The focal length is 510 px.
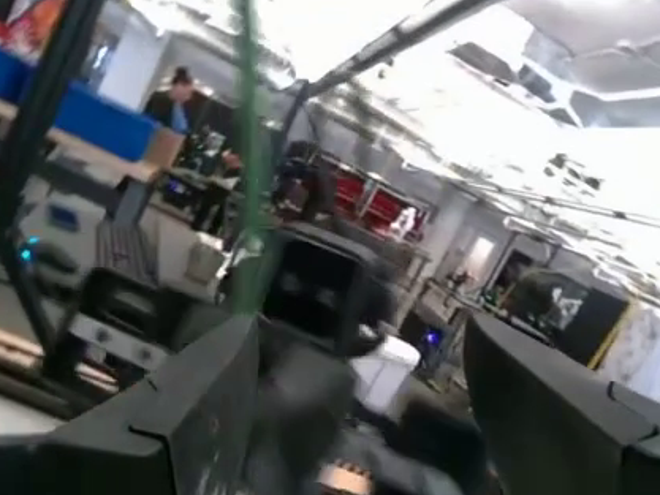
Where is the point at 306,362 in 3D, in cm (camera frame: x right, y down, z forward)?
(-0.9, 4.5, 20.2)

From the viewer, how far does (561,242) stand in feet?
16.20

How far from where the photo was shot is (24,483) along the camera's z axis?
35mm

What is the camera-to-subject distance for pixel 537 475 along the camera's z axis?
7.8 centimetres

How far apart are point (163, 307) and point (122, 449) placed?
0.19 m

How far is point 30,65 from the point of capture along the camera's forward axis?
2.16 m

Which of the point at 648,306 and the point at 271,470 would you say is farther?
the point at 648,306

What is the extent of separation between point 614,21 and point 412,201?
2.68 m

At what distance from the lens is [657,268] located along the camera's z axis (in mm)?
4541

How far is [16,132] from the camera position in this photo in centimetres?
65.4

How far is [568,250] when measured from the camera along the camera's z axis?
4.92 meters

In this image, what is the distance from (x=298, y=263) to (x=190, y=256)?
1061 millimetres

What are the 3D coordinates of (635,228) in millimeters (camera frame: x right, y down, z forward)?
(2685, -167, 4577)

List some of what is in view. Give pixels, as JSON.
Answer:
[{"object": "stem", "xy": [249, 139]}]

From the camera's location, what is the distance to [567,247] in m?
4.91

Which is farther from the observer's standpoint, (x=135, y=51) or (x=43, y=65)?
(x=135, y=51)

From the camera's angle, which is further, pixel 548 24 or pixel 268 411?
pixel 548 24

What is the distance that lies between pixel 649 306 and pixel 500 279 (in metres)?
1.28
